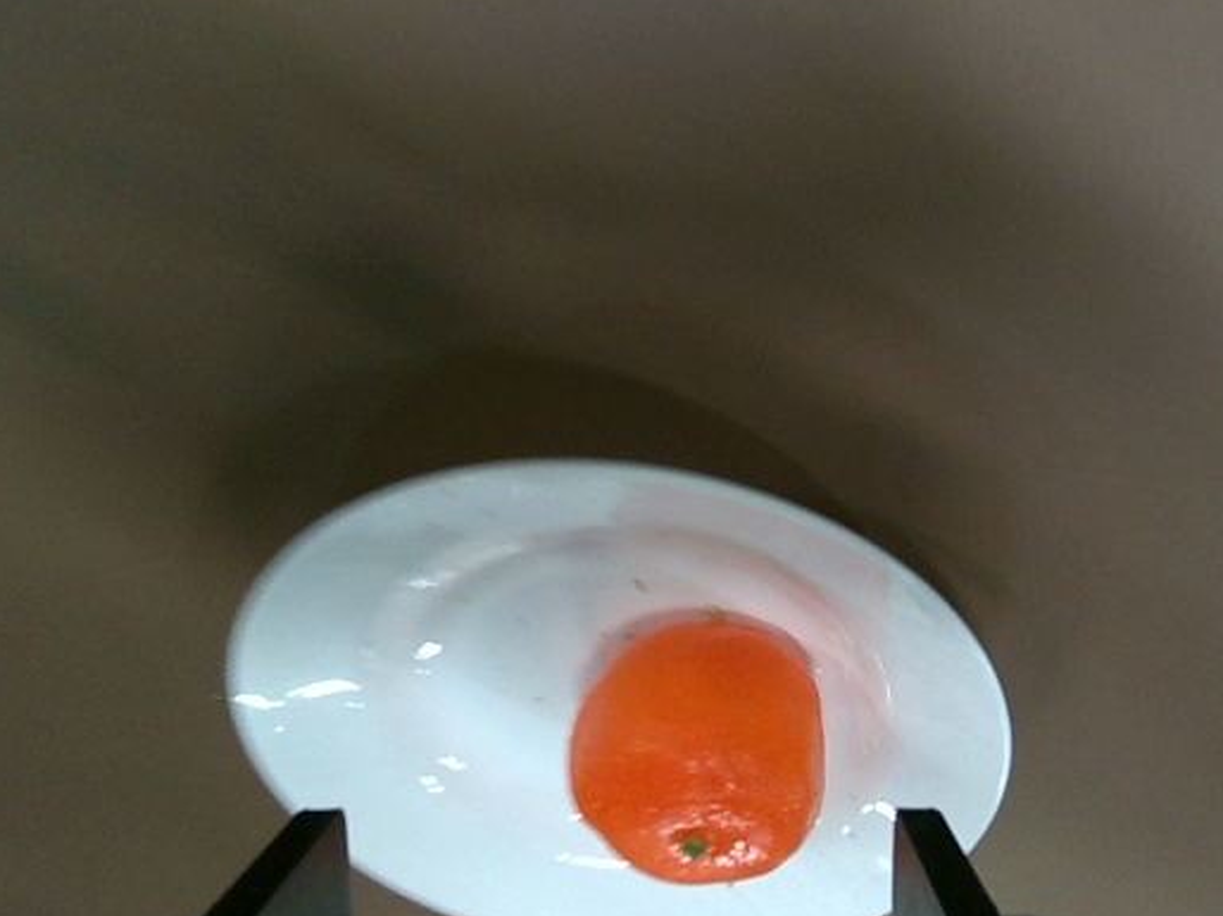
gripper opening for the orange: 70 mm
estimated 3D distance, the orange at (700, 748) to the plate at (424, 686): 105 mm
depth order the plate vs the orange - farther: the plate
